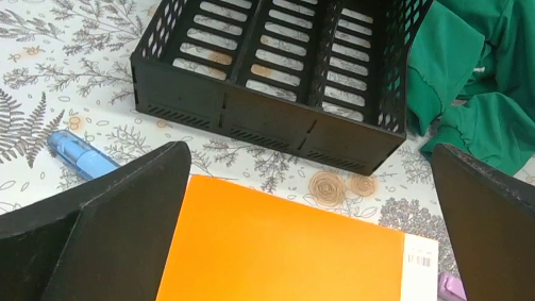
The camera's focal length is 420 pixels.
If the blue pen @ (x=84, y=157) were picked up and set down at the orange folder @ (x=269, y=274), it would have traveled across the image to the right.
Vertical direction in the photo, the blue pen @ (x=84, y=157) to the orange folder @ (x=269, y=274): down.
